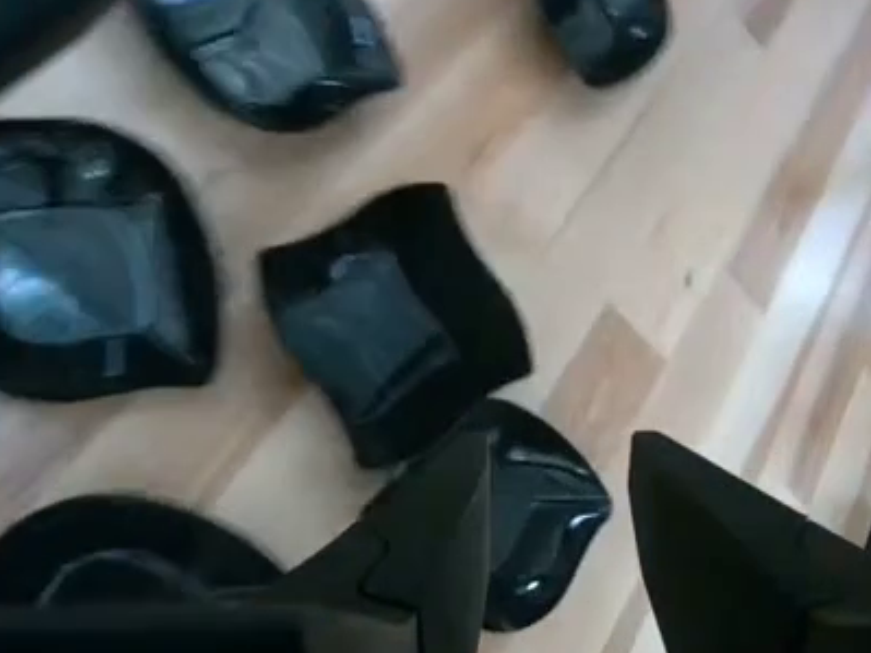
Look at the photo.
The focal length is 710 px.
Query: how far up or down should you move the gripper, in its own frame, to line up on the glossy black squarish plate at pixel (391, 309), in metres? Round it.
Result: 0.03 metres down.
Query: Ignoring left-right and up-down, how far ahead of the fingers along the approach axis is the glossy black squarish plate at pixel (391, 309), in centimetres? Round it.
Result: Approx. 18 centimetres.
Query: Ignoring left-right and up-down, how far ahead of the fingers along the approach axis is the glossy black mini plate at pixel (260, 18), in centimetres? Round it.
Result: Approx. 19 centimetres.
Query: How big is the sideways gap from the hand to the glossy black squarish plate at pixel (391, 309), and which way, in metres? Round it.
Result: 0.05 metres to the left.
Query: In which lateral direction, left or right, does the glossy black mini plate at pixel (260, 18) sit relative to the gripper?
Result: Left.
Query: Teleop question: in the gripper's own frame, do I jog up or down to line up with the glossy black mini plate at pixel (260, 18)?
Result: Up.
